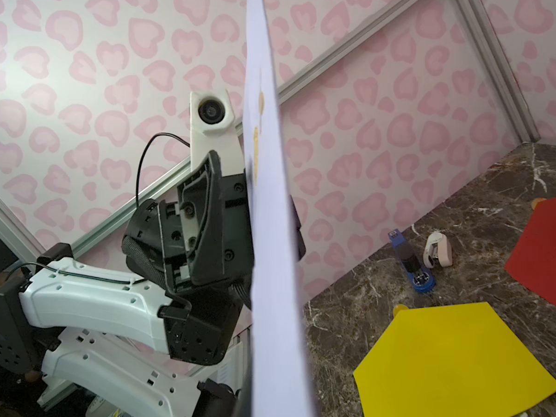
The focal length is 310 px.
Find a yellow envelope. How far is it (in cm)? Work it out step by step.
Pixel: (447, 373)
Edge pixels: (362, 405), (516, 337)
Span in the image = sqrt((516 - 362)**2 + (405 - 337)**2) = 168 px
Real span ~ 21.9 cm
Depth = focal length * real span / span in the image = 310 * 21.9 / 168 = 40.4 cm
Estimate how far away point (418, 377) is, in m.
0.424
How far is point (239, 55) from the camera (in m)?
0.649
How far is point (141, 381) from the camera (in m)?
0.395
